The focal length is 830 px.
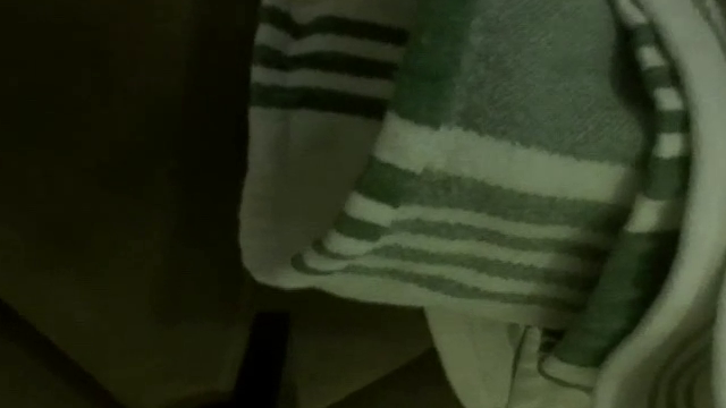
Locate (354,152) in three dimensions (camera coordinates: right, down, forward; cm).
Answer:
(-0.2, -1.3, 21.7)

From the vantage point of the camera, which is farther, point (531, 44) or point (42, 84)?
point (42, 84)

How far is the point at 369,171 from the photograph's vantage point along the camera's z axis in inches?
7.37

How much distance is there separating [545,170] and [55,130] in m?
0.141

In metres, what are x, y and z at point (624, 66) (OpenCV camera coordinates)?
(0.066, -0.035, 0.212)

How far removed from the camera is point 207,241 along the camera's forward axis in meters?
0.262

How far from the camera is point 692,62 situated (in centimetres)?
20.9

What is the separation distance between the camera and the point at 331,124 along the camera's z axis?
8.61 inches

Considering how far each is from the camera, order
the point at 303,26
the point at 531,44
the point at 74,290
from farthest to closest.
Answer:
the point at 74,290
the point at 303,26
the point at 531,44

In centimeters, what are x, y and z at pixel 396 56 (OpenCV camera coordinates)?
(0.9, -3.8, 21.8)

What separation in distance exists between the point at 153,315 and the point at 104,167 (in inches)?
2.09

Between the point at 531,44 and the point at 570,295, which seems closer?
the point at 531,44

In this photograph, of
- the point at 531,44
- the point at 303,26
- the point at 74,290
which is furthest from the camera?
the point at 74,290

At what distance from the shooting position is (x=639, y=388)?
24.9 centimetres

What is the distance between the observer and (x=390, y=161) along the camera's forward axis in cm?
18.5

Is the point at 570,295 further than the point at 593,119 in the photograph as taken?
Yes

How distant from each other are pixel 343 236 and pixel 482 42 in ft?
0.177

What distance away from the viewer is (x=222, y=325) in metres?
0.275

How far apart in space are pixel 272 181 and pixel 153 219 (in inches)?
2.14

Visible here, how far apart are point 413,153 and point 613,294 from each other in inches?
3.12

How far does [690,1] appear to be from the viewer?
0.223m

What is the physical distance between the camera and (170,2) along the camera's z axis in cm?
25.3

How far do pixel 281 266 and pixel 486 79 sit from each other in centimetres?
7.2
